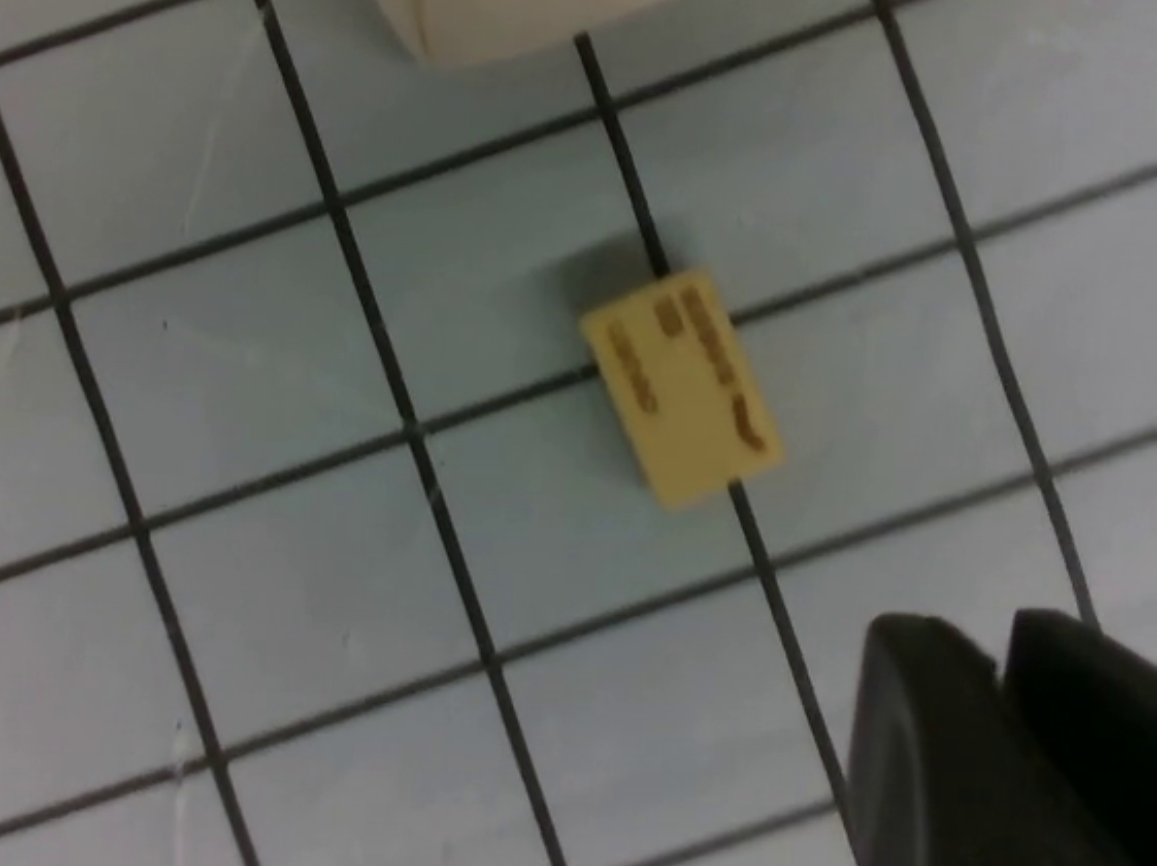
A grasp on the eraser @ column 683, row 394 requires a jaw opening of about 2 cm.
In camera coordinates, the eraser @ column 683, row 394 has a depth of 21 cm.
